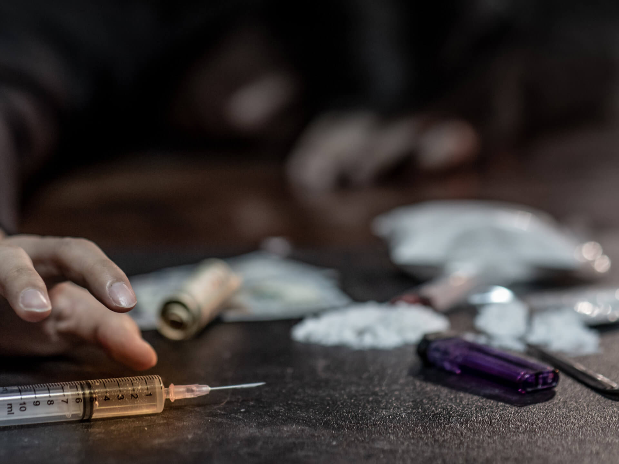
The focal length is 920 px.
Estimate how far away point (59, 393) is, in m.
0.361
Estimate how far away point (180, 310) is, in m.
0.454
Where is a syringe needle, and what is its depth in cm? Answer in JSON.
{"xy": [238, 385], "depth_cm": 39.6}
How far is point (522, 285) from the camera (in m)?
0.531
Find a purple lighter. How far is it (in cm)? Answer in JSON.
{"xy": [485, 363], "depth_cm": 38.9}
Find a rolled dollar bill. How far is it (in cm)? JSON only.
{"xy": [198, 300], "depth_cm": 45.9}
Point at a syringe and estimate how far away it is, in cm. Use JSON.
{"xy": [30, 405], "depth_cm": 35.7}
